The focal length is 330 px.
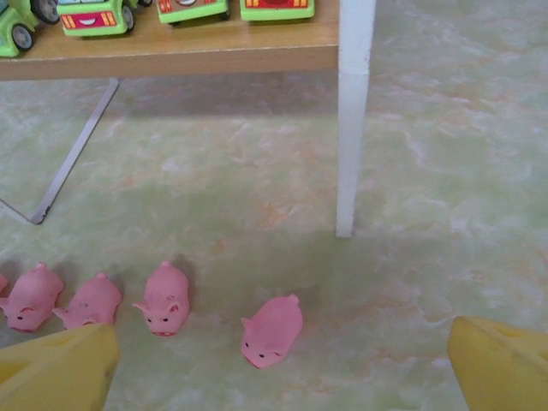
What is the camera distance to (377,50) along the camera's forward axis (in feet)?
1.239

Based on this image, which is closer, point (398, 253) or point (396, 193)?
point (398, 253)

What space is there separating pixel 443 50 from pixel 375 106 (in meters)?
0.116

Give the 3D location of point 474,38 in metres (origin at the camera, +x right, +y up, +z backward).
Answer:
(0.221, 0.186, -0.367)

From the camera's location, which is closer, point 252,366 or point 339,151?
point 339,151

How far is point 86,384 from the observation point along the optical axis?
80 millimetres

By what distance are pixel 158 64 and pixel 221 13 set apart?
1.38 inches

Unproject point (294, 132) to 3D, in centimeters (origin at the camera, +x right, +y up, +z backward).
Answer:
(1.7, 7.2, -32.7)

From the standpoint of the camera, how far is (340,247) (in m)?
0.258

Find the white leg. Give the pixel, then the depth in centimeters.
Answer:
(353,112), 14.9 centimeters

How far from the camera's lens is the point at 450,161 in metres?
0.286

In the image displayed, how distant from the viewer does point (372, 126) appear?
1.046 feet

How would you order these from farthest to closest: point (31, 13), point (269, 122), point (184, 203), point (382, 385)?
point (269, 122) → point (184, 203) → point (382, 385) → point (31, 13)

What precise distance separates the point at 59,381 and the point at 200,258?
19.7cm

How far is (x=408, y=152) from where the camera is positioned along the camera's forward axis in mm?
297

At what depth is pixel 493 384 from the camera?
0.247 ft

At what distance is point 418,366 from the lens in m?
0.208

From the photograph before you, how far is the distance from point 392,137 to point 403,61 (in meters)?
0.114
